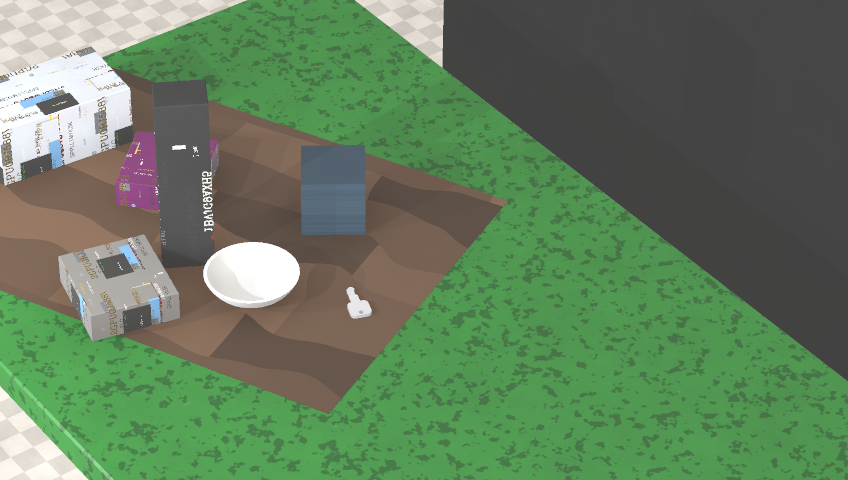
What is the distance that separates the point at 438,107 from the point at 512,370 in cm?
36.8

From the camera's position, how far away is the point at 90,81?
8.150 ft

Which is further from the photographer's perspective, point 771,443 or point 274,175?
point 274,175

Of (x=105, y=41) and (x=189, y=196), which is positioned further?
(x=105, y=41)

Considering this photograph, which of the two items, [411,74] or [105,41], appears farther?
[105,41]

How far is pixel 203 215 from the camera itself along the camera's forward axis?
2.344 meters

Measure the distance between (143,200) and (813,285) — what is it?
2.020ft

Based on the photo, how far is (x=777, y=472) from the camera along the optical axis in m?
2.190

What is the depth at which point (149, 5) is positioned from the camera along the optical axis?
415.2cm

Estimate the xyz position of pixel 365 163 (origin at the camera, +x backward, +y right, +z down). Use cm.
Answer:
(-249.4, -5.2, -6.8)

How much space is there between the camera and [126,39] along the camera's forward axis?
408.2 centimetres

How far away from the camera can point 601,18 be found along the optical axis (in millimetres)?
2666

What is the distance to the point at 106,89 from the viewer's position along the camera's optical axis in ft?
8.120

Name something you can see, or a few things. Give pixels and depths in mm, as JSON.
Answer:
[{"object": "key", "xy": [357, 305], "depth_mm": 2336}, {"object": "box", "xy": [183, 172], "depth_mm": 2314}]

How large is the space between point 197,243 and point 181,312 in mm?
67

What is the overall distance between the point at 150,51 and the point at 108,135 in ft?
0.519

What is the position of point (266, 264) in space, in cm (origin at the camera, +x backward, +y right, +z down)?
(-236.9, -13.4, 2.1)

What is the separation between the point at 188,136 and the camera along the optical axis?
229.1 centimetres
